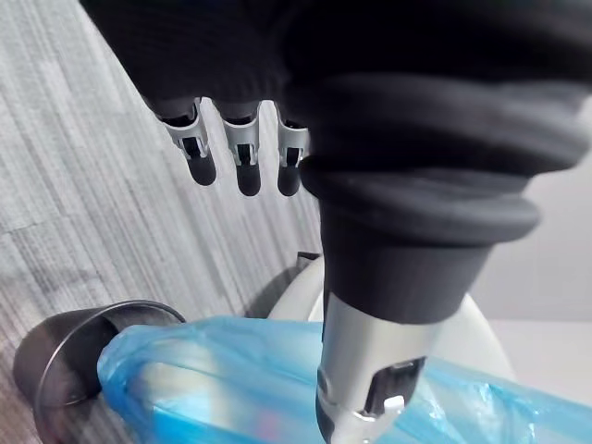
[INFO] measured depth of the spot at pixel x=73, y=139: 21.1 inches
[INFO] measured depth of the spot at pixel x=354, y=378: 2.9 inches
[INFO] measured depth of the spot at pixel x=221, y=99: 3.5 inches
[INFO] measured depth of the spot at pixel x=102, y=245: 22.0 inches
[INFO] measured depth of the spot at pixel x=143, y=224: 24.8 inches
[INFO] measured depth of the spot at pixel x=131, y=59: 2.9 inches
